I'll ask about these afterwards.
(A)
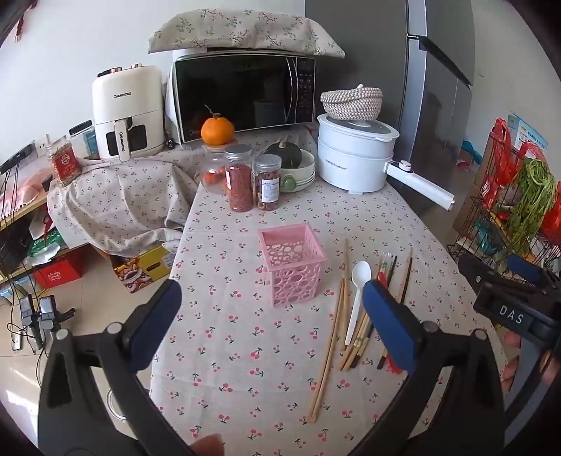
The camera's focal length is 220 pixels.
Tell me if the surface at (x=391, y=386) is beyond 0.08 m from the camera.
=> yes
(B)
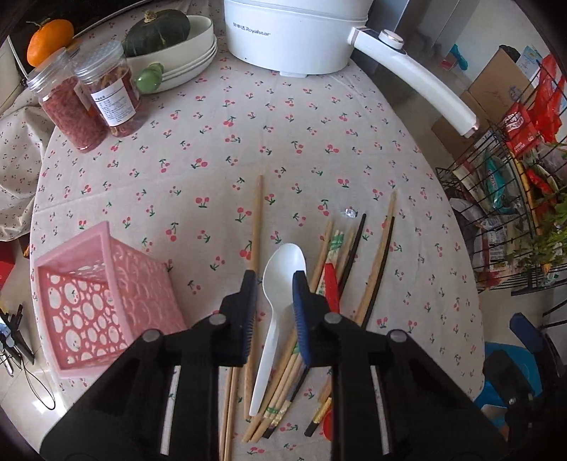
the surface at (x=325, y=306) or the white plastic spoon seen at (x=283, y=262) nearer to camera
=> the surface at (x=325, y=306)
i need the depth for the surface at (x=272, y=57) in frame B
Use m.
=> approximately 0.238 m
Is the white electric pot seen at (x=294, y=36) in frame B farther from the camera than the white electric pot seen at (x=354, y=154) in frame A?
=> no
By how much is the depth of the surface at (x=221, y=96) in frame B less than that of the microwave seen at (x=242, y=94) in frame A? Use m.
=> 0.294 m
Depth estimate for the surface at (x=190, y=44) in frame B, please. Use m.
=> approximately 0.189 m
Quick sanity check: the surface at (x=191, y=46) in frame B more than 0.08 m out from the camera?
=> yes
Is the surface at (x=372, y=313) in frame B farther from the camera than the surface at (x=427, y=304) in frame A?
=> no
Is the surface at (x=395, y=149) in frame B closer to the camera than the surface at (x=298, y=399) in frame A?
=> no
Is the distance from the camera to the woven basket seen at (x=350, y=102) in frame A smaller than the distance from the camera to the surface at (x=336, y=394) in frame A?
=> no
